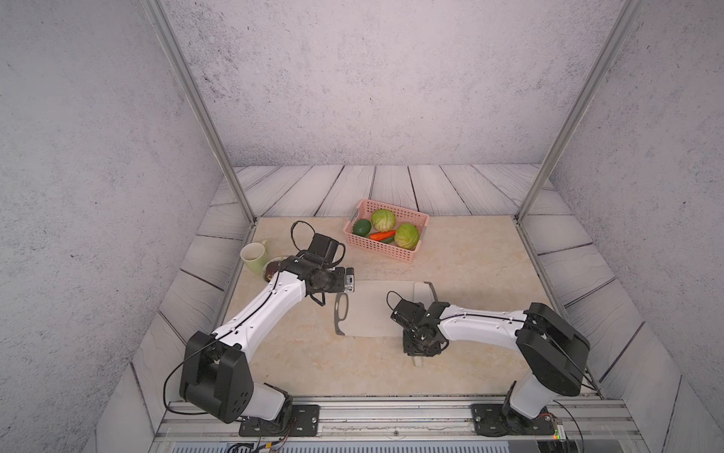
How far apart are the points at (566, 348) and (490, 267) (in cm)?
61.2
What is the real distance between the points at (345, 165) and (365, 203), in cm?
19.1
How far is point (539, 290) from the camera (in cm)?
101.0
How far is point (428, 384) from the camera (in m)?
0.814
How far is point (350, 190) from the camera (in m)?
1.165
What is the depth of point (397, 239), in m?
1.084
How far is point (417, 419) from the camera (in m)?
0.758
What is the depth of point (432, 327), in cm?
61.9
